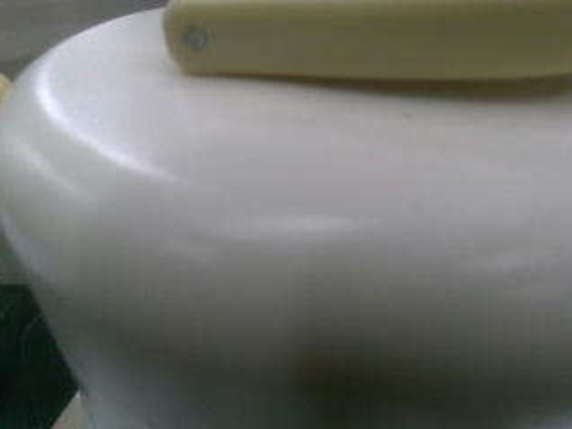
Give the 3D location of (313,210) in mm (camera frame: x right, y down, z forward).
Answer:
(3, -1, 47)

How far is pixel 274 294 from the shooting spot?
4.5cm

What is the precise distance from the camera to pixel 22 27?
110.5cm

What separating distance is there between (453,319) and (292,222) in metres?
0.02

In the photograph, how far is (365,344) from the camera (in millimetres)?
46

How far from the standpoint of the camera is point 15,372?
60 millimetres

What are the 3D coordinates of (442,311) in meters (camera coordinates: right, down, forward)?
(0.017, 0.011, 0.045)

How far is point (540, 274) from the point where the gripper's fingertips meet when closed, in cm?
7.4

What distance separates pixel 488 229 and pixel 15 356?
7.2cm

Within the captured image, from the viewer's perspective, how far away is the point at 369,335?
0.149 ft

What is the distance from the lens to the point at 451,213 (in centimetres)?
4.7

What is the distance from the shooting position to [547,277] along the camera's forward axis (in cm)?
4.5

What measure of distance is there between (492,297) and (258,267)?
0.03 metres

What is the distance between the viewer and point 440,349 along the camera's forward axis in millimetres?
46

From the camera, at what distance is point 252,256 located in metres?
0.04

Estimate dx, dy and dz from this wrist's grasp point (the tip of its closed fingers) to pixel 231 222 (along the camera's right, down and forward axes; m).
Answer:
(-0.006, -0.007, -0.067)

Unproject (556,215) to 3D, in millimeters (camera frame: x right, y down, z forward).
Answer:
(31, 0, 48)
